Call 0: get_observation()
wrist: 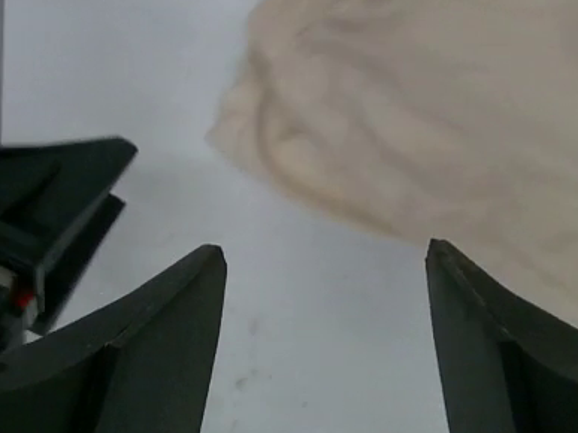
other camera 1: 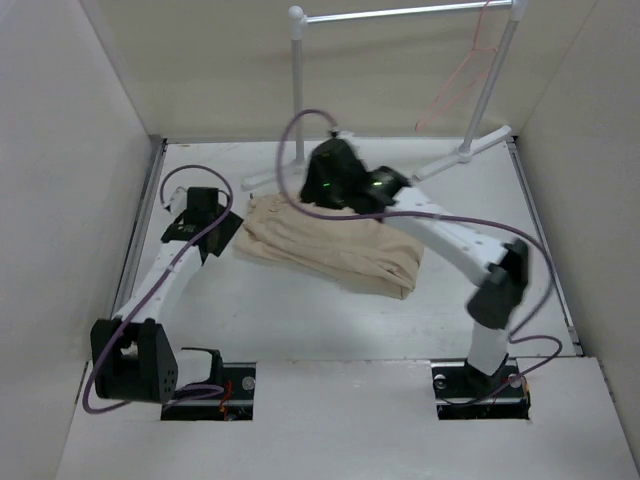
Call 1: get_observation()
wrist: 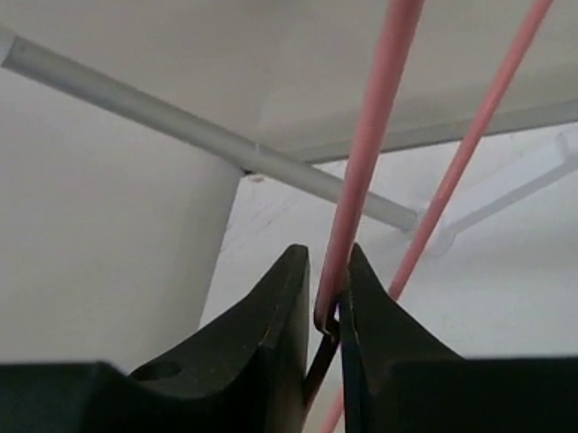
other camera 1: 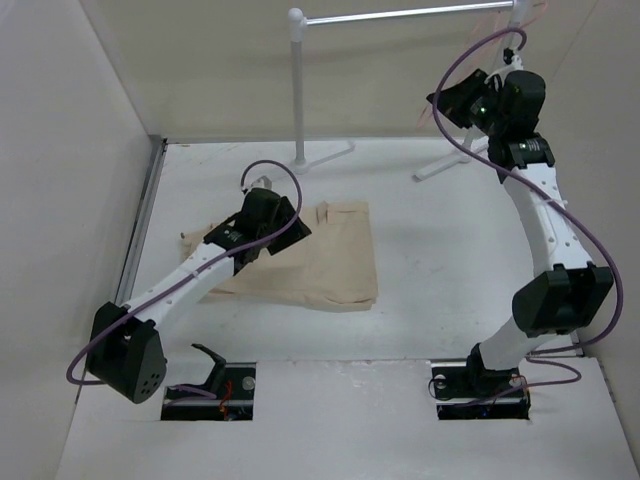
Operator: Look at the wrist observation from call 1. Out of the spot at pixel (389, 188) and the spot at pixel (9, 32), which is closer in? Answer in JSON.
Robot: {"estimate": "spot at pixel (9, 32)"}
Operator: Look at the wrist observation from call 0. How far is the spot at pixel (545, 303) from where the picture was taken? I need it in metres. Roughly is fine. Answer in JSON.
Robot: {"estimate_m": 0.31}
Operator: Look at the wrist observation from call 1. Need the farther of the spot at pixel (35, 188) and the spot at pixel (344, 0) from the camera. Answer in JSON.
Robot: {"estimate": "spot at pixel (35, 188)"}
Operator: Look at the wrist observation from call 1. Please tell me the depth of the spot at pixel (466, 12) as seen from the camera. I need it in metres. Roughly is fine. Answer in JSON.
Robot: {"estimate_m": 0.46}
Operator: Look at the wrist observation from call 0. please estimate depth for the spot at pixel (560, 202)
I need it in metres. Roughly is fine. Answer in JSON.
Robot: {"estimate_m": 0.29}
